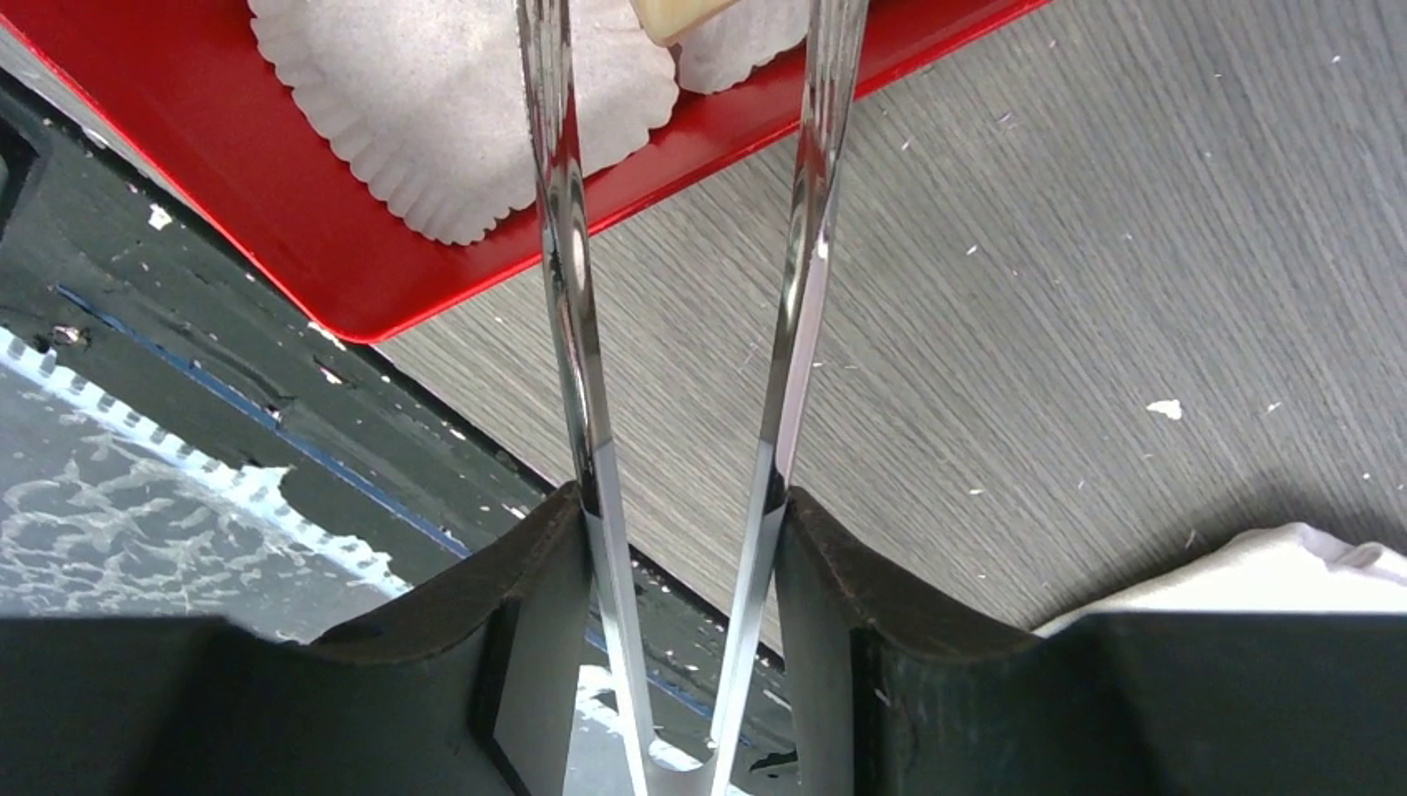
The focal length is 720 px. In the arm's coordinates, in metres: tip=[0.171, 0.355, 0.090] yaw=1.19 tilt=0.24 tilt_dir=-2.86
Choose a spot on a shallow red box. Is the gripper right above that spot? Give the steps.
Shallow red box: at (158, 58)
Where the gripper would land: (723, 298)
Gap right in the picture ~ -0.108 m
Gap up in the picture ~ 0.074 m
Picture right, in the arm's axes = (cos(yaw), sin(yaw)) = (cos(1.19), sin(1.19)) = (0.372, 0.928)
Picture up, in the arm's axes = (-sin(yaw), cos(yaw)) = (-0.928, 0.372)
Move = gap right * picture right + gap up * picture up = -0.108 * (0.372, 0.928) + 0.074 * (-0.928, 0.372) = (-0.109, -0.073) m
New position = tip + move = (0.171, 0.355) + (-0.109, -0.073) = (0.062, 0.282) m
Length of the move = sqrt((-0.109)**2 + (-0.073)**2) = 0.131 m
Lined up (within 0.02 m)? 0.131 >= 0.02, so no
